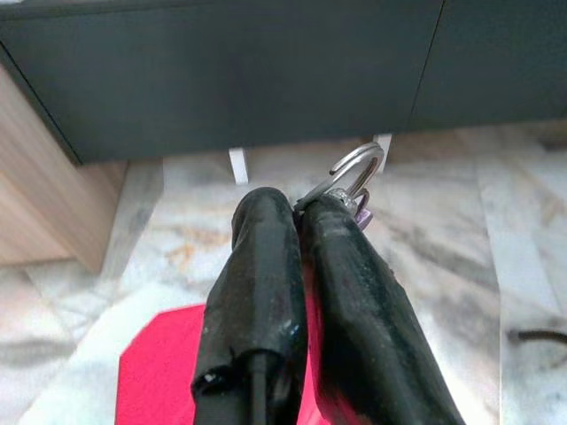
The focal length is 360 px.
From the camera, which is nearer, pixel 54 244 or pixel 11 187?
pixel 11 187

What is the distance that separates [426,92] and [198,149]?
522mm

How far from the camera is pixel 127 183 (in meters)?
1.082

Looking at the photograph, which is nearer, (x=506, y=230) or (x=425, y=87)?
(x=425, y=87)

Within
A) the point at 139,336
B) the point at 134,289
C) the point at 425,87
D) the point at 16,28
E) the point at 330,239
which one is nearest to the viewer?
the point at 330,239

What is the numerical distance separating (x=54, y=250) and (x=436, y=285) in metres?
0.874

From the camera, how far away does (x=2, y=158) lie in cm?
62.5

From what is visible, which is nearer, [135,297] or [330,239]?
[330,239]

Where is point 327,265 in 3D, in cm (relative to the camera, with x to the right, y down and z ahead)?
(0.8, 1.0, 6.3)

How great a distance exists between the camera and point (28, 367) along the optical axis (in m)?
0.766

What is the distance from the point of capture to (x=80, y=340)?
796mm

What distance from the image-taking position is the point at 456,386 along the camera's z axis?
0.703 m

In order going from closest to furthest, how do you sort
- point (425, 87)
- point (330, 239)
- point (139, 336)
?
point (330, 239) → point (139, 336) → point (425, 87)

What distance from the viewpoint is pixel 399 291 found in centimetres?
6.3

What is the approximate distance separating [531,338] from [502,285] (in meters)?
0.147

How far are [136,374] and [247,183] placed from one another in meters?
0.782

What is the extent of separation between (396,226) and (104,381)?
0.764 m

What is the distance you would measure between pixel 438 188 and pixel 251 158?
1.837 ft

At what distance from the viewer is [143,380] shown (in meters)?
0.312

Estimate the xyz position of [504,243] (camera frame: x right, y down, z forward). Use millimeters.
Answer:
(557, 89, 899)

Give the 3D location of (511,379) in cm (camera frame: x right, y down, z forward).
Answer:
(45.2, 34.0, 70.8)

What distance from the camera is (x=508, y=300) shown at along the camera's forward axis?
2.658 ft

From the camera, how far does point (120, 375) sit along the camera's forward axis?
316mm
